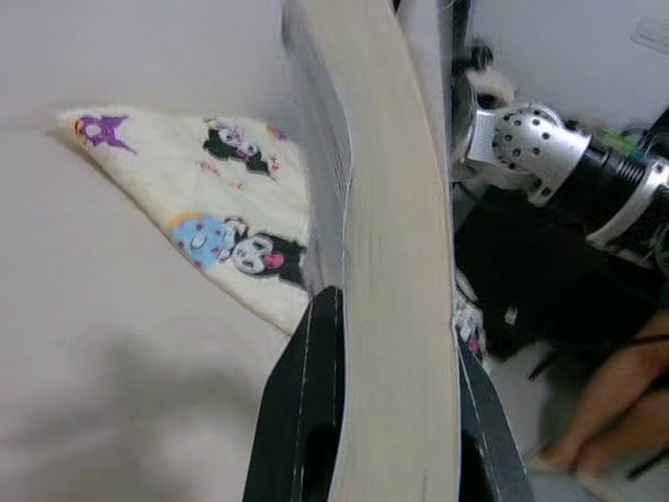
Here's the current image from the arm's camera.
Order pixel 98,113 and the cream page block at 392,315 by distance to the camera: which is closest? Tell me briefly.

Looks like the cream page block at 392,315.

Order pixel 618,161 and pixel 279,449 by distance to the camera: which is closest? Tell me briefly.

Looks like pixel 279,449.

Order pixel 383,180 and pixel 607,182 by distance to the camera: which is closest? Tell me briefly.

Looks like pixel 383,180.

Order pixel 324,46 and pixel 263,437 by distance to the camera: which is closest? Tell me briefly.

Looks like pixel 263,437.

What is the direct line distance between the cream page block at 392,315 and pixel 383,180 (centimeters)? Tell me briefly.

Around 2.5 cm, point to point.

